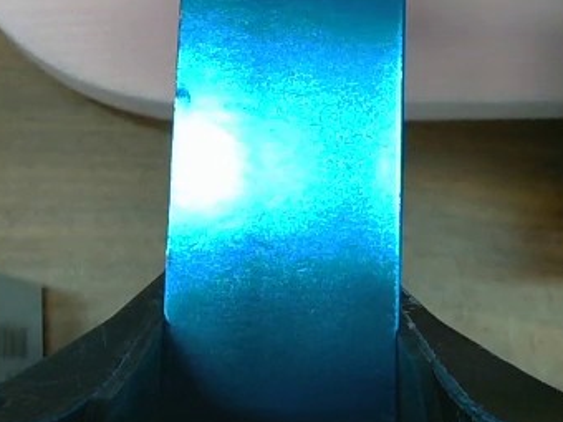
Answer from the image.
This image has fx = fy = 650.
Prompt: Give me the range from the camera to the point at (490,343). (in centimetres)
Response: 19.7 centimetres

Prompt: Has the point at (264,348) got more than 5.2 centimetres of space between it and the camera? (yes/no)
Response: yes

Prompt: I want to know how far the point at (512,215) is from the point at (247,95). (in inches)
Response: 4.7 inches

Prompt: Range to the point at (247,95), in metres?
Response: 0.118 metres

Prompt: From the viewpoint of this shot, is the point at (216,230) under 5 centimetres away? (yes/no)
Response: no

